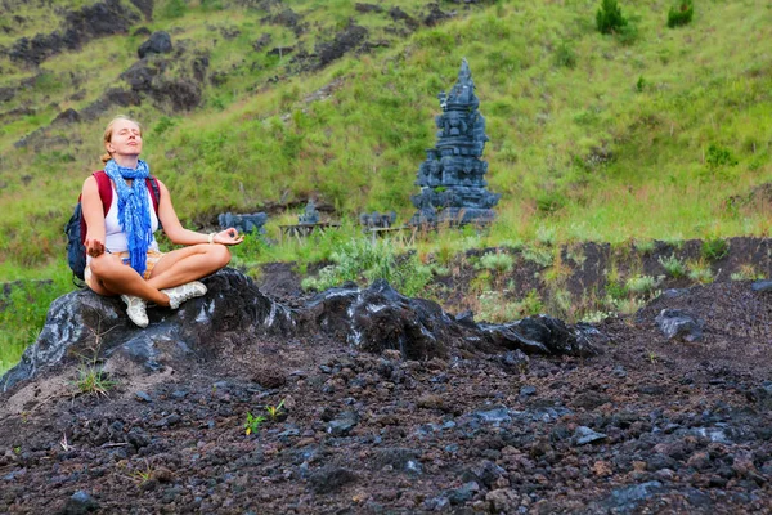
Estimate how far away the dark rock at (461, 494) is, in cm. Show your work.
Opposite edges: (448, 499), (480, 486)
Physical size ≈ 11.9 cm
Apparent size = √((480 − 448)² + (499 − 486)²) = 35 px
Focal length ≈ 790 px
Distance from the camera = focal length × physical size ÷ apparent size = 790 × 11.9 ÷ 35 = 268.6 cm
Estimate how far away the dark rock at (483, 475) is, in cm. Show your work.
Opposite edges: (461, 473), (505, 473)
Physical size ≈ 15.8 cm
Apparent size = 505 − 461 = 44 px
Distance from the camera = focal length × physical size ÷ apparent size = 790 × 15.8 ÷ 44 = 283.7 cm
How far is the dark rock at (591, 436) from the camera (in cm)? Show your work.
Opposite edges: (573, 435), (606, 435)
Physical size ≈ 13.1 cm
Apparent size = 606 − 573 = 33 px
Distance from the camera = focal length × physical size ÷ apparent size = 790 × 13.1 ÷ 33 = 313.6 cm
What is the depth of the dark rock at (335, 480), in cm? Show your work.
Opposite edges: (310, 485), (355, 475)
Physical size ≈ 17.4 cm
Apparent size = √((355 − 310)² + (485 − 475)²) = 46 px
Distance from the camera = focal length × physical size ÷ apparent size = 790 × 17.4 ÷ 46 = 298.8 cm
